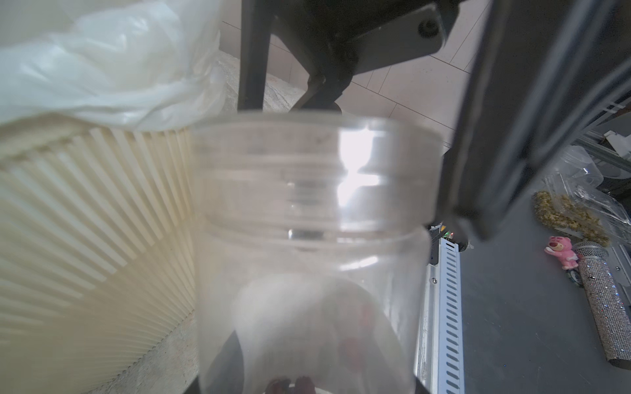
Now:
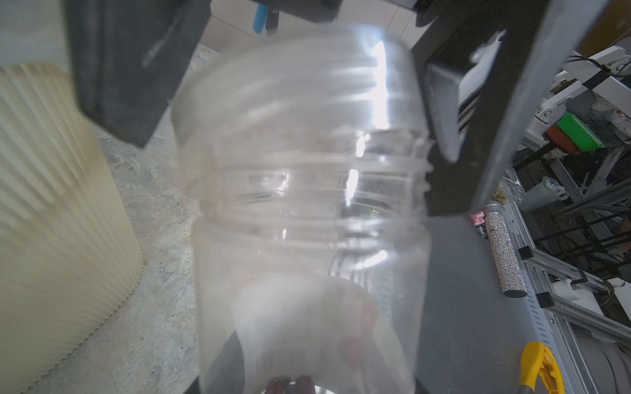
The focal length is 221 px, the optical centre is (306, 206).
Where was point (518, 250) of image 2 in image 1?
[628, 307]
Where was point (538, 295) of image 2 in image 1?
out of view
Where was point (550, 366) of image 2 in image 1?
out of view
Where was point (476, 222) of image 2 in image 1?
[566, 265]
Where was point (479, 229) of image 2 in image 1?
[571, 275]
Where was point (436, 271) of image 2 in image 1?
[512, 318]
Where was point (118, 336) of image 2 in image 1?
[191, 337]
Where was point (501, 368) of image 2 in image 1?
out of view
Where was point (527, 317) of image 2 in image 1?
out of view
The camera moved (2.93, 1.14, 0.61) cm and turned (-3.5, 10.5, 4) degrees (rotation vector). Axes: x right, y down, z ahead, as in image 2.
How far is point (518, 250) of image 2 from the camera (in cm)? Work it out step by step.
Match in image 1: (628, 307)
Lens distortion: small, but non-square pixels can throw off triangulation
Depth by eye ≈ 55.5 cm
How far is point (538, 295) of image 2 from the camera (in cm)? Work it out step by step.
Match in image 1: out of view, so can't triangulate
Depth by eye ≈ 49.9 cm
